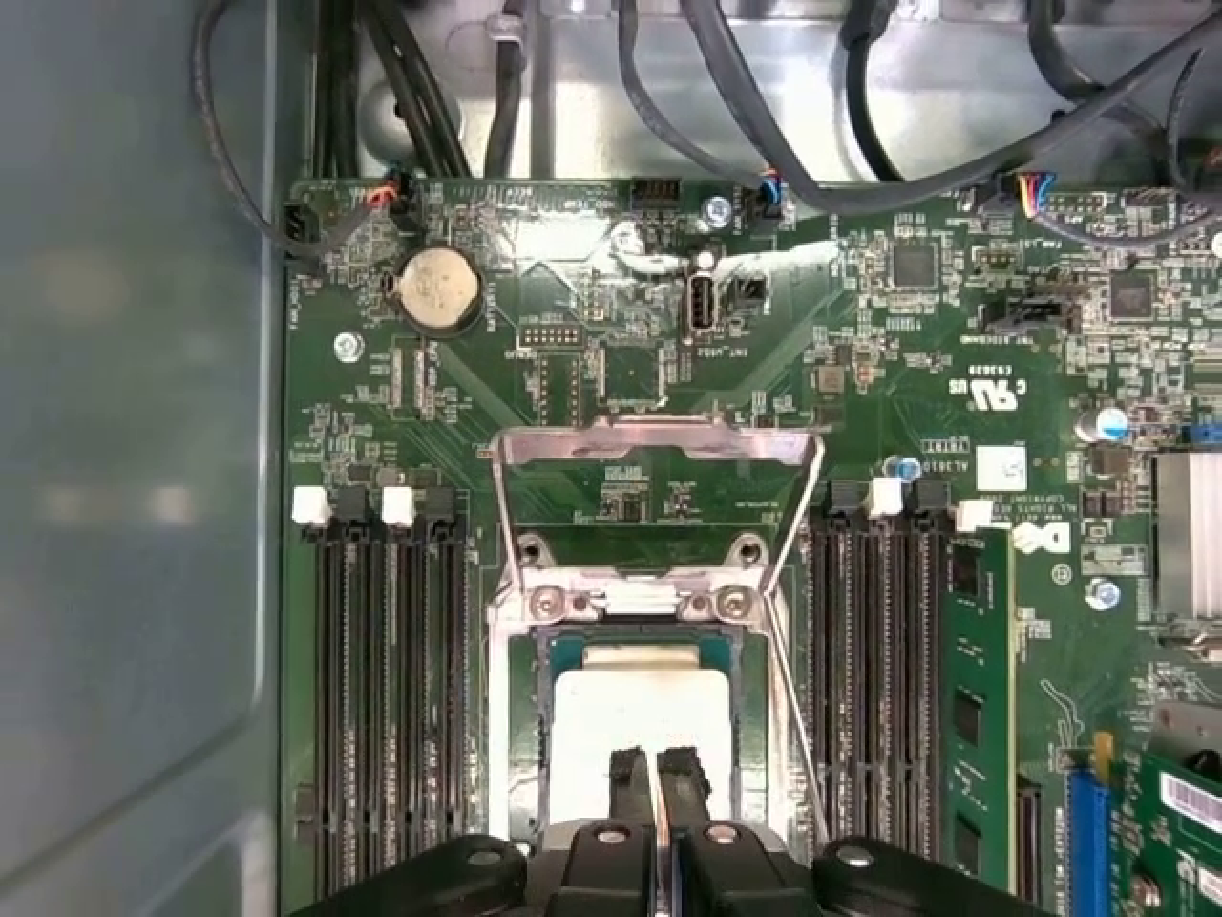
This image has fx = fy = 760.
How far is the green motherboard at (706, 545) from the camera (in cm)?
19.6
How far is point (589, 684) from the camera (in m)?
0.183
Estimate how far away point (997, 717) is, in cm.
16.5
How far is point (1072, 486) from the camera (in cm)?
19.6
